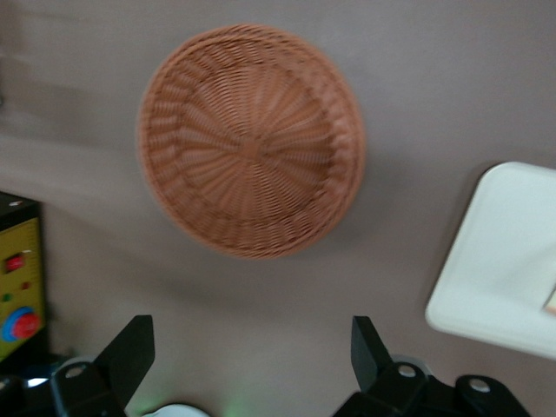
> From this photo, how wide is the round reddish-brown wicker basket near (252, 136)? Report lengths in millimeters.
289 mm, roughly.
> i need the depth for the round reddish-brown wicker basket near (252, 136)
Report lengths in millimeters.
Its depth is about 464 mm.
